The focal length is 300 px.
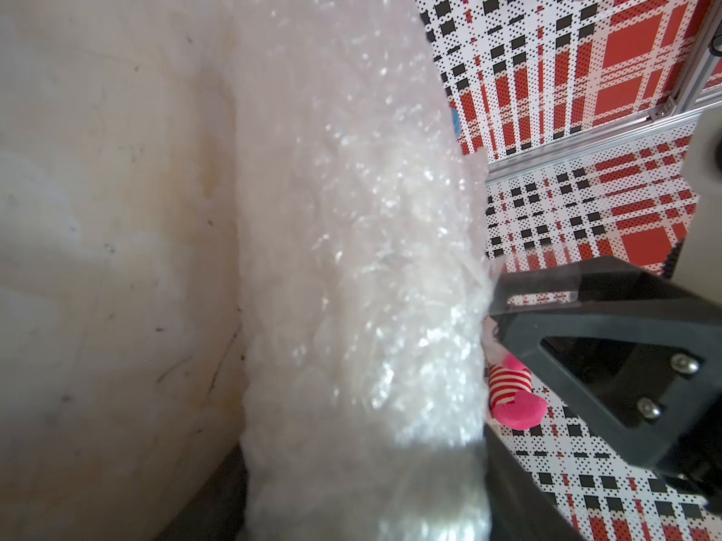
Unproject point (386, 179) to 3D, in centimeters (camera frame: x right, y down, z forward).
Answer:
(0.6, -1.8, 6.5)

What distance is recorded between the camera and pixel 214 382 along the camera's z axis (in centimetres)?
9.2

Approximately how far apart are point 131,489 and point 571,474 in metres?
0.744

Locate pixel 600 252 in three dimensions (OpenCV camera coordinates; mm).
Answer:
(505, -36, 630)

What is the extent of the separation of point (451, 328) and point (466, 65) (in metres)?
0.635

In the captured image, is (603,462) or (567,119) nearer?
(603,462)

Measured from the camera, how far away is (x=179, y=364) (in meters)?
0.084

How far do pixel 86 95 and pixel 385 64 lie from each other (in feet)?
0.233

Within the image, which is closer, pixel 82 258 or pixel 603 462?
pixel 82 258

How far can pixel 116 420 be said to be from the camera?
2.75 inches

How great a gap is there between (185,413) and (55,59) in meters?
0.084

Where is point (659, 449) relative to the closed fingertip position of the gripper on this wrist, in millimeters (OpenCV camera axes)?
(114, 16, 21)

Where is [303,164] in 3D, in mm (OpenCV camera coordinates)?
(-12, -21, 63)

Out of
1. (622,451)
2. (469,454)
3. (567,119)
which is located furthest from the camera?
(567,119)

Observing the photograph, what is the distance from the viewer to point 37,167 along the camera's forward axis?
0.204 ft

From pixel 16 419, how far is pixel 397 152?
3.43 inches

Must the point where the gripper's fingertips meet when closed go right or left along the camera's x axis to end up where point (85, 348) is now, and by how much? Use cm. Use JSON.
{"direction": "left", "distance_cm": 6.1}

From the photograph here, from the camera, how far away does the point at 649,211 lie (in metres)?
0.605

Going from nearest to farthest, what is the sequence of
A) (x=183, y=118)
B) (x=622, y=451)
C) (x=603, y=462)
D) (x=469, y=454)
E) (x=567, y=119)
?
1. (x=469, y=454)
2. (x=183, y=118)
3. (x=622, y=451)
4. (x=603, y=462)
5. (x=567, y=119)

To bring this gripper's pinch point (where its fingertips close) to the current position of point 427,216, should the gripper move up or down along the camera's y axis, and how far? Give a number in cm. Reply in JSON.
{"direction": "up", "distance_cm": 6.1}

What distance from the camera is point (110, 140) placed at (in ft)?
0.246

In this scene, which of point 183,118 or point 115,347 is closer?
point 115,347

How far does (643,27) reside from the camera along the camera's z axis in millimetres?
485

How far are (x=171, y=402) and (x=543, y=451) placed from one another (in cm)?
73.5

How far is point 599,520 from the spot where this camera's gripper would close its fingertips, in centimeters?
72.0

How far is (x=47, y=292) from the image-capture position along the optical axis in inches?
2.42

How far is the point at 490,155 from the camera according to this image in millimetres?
745
